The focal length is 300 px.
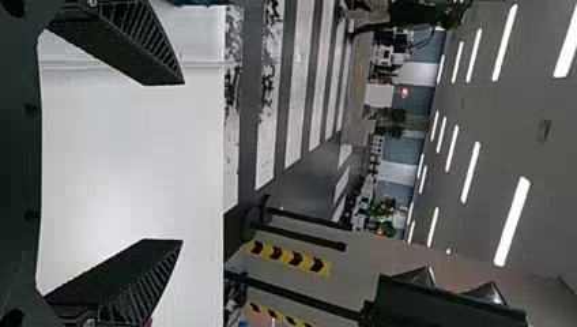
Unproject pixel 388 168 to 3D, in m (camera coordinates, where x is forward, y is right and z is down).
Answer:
(13.756, 4.656, 0.288)

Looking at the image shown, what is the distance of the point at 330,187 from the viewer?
637.3cm

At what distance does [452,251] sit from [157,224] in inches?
266.35

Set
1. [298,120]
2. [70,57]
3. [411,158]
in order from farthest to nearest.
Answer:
[411,158] → [298,120] → [70,57]

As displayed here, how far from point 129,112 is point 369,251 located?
2696 millimetres

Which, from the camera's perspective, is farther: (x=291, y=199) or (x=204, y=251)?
(x=291, y=199)

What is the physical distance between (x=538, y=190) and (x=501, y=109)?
2090mm

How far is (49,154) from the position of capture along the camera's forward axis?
0.336 m

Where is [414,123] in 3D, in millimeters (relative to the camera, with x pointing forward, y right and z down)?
(13142, 5612, -1733)

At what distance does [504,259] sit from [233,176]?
3569mm

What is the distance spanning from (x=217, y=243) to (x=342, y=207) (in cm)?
849.1

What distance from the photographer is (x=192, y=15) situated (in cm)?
51.2

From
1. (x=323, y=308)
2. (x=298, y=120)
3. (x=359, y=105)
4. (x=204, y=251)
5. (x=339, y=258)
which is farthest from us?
(x=359, y=105)

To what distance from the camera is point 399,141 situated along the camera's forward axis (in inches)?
529.30

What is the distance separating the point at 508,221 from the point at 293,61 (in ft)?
10.960

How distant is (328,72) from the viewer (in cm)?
452.9

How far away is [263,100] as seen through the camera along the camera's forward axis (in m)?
2.564

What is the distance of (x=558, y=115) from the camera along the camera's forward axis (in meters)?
3.066

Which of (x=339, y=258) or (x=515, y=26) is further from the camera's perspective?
(x=515, y=26)

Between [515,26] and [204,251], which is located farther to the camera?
[515,26]

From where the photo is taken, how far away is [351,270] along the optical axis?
97.45 inches

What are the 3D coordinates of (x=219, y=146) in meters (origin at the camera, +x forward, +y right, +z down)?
(0.660, -0.154, -0.035)

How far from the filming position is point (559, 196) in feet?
9.114
